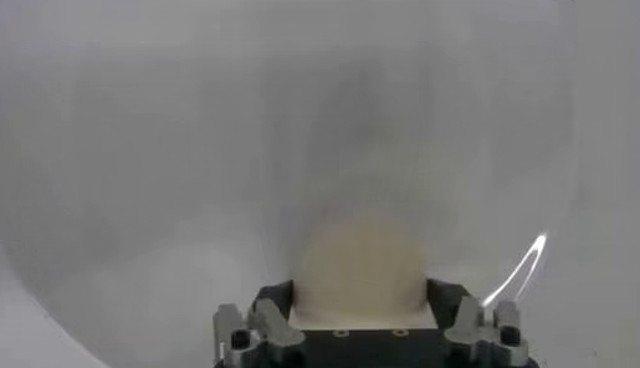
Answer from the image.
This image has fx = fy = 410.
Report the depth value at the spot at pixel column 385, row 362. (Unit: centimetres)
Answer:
14.4cm
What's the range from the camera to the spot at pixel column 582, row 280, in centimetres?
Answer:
27.8cm
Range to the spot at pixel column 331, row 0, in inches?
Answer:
9.0in
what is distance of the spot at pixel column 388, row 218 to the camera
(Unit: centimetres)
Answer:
23.9cm
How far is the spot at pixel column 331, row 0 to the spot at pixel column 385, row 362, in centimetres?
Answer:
18.6cm
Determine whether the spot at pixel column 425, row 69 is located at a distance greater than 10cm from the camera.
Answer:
Yes
